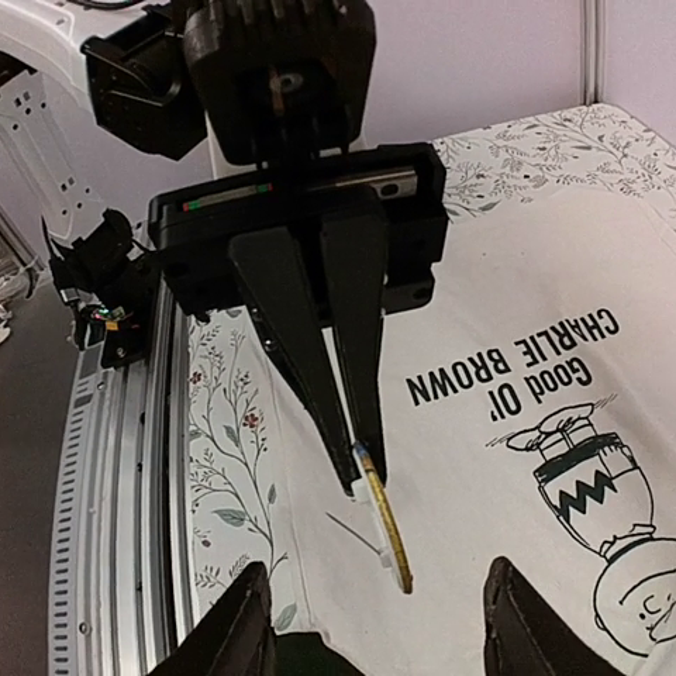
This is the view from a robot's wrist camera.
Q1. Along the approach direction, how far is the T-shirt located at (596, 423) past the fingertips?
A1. 9.1 inches in the pointing direction.

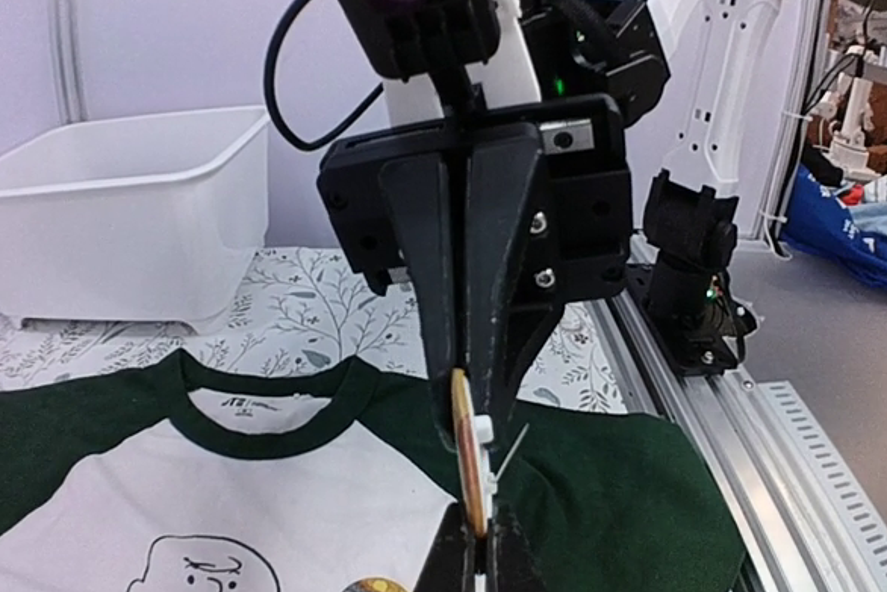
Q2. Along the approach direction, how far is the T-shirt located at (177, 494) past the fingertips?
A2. 5.0 inches in the pointing direction.

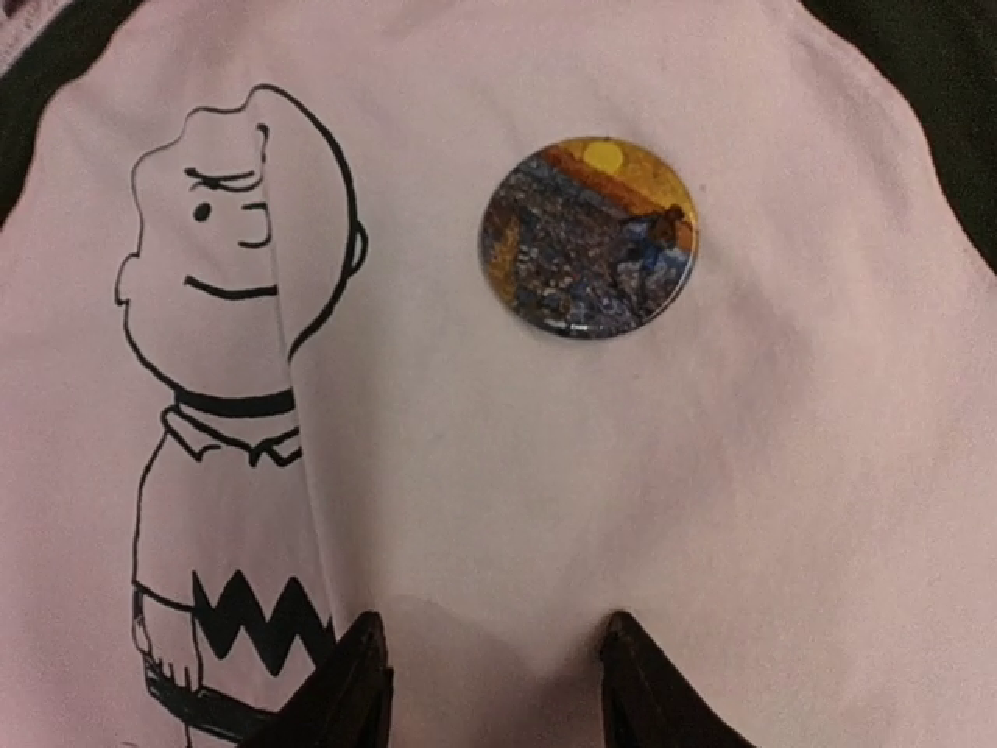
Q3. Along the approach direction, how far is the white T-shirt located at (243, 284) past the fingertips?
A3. 2.2 inches in the pointing direction.

